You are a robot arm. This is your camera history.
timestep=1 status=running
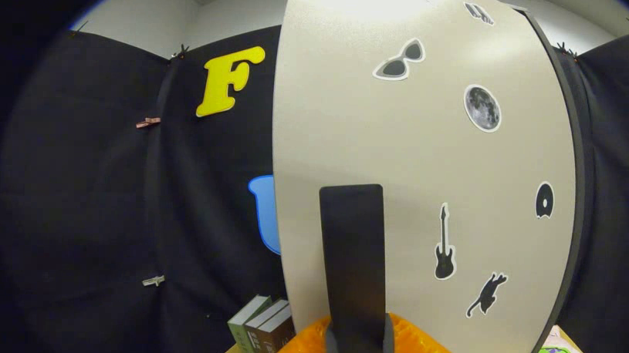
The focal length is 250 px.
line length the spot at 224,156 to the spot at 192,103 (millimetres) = 274
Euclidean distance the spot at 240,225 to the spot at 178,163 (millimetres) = 318
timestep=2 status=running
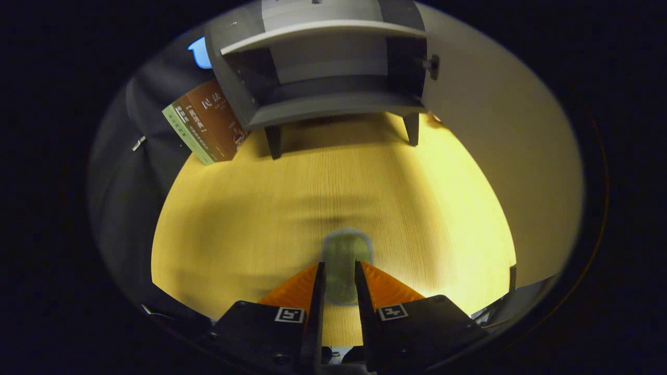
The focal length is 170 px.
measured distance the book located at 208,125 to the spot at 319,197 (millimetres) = 338
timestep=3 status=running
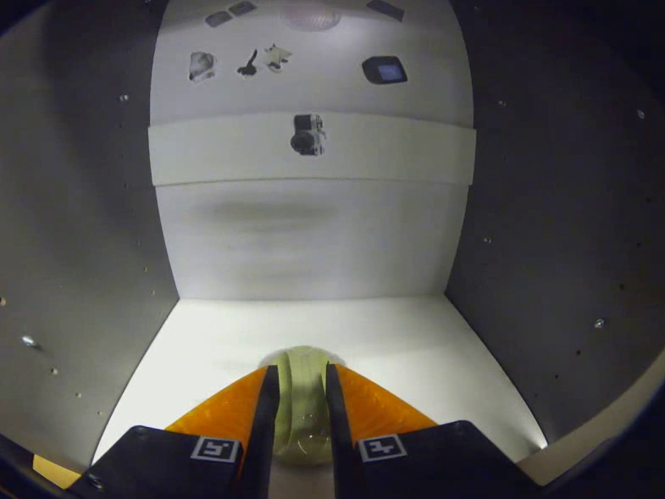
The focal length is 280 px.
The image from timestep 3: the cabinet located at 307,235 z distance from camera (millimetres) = 295
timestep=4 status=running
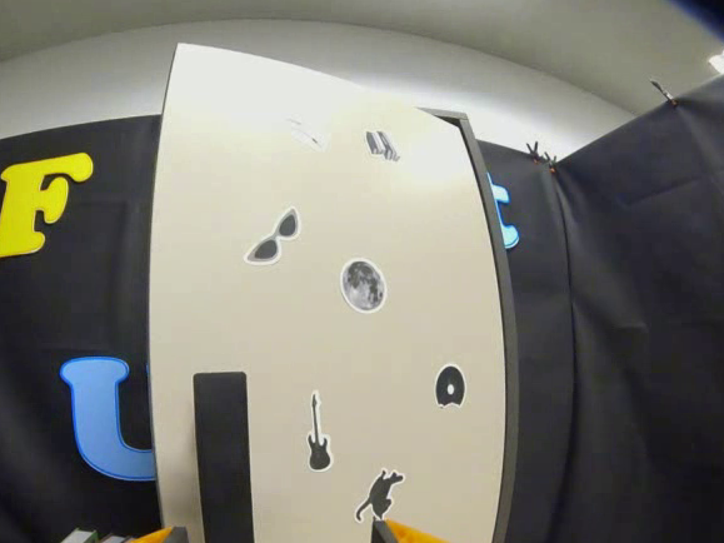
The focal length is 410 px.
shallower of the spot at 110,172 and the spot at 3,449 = spot at 3,449
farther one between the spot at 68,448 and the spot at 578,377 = spot at 578,377
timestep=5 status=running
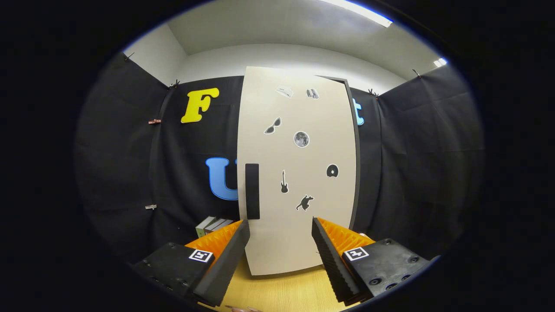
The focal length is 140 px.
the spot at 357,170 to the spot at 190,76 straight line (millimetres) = 1437
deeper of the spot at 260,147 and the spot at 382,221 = spot at 382,221
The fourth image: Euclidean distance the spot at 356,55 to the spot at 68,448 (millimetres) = 1462
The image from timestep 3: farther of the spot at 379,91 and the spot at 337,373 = spot at 379,91
